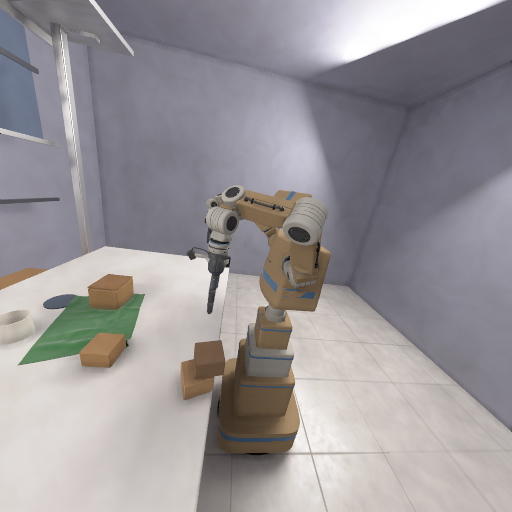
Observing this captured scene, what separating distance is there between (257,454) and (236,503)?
0.697 ft

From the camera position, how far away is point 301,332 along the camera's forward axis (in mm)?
2235

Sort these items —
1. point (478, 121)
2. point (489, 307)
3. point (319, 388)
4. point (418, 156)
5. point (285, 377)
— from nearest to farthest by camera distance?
point (285, 377), point (319, 388), point (489, 307), point (478, 121), point (418, 156)

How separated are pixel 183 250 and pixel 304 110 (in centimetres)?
288.5

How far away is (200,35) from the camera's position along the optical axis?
6.991 feet

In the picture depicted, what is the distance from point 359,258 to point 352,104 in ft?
8.12

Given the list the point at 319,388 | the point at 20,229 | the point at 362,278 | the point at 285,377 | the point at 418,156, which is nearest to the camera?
the point at 285,377

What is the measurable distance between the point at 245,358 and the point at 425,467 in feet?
4.43

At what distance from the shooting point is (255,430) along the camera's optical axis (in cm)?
107.1

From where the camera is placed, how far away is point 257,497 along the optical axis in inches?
38.05

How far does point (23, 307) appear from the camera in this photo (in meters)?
0.80

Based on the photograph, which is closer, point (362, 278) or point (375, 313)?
point (375, 313)

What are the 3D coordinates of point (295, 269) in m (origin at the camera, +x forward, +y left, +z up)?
(0.622, -0.131, -0.045)

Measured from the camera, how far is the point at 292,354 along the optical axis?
1.06 meters

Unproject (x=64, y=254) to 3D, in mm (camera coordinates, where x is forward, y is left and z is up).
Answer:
(2380, 2435, 19)

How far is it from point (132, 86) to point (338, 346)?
4.18 metres

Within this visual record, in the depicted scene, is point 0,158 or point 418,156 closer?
point 0,158

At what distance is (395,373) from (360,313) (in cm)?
105.5

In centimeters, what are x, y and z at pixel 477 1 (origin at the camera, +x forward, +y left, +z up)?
(137.6, -162.9, 187.1)

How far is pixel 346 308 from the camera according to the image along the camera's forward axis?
9.664 ft

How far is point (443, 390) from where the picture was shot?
1779 mm

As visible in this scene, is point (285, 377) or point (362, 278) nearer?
point (285, 377)

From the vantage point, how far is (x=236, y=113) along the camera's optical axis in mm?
2679
